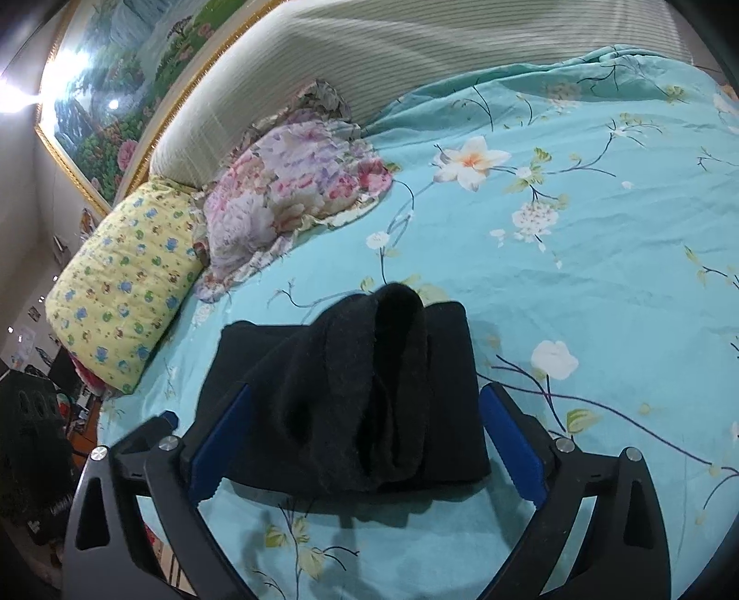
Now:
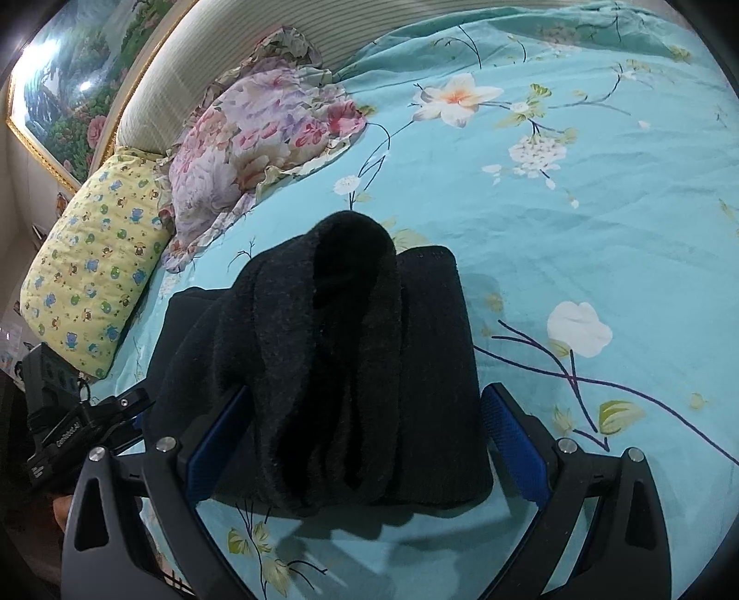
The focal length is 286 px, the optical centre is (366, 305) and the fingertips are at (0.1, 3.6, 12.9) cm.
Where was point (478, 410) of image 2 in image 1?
[479, 417]
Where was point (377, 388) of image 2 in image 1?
[410, 402]
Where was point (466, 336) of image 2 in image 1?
[472, 366]
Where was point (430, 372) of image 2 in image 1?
[446, 391]
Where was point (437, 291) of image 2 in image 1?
[452, 335]
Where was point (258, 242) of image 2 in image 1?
[298, 284]
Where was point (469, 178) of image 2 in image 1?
[479, 240]
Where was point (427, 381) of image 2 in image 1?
[444, 397]
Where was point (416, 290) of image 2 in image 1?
[437, 335]
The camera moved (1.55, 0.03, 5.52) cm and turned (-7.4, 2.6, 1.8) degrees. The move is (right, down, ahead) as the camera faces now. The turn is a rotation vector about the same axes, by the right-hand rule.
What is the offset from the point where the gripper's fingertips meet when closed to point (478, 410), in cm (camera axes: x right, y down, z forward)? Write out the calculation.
In image 1: (479, 417)
Lens distortion: too large to triangulate
Depth ≈ 10.9 cm
Right of the camera ≈ 4.7 cm
Down from the camera ≈ 4.4 cm
Offset = (right, down, depth) - fingertips = (4.7, 4.4, 10.9) - (0.1, 3.6, 12.9) = (4.6, 0.8, -2.0) cm
Is that point where the fingertips would close? maybe
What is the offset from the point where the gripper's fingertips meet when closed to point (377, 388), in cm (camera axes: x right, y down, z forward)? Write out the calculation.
In image 1: (410, 402)
Lens distortion: too large to triangulate
Depth ≈ 10.7 cm
Right of the camera = (x - centre x) · depth / focal length = (377 - 366) · 10.7 / 286 = 0.4 cm
Down from the camera = (y - centre y) · depth / focal length = (388 - 305) · 10.7 / 286 = 3.1 cm
Offset = (right, down, depth) - fingertips = (0.4, 3.1, 10.7) - (0.1, 3.6, 12.9) = (0.3, -0.5, -2.2) cm
Is that point where the fingertips would close? yes
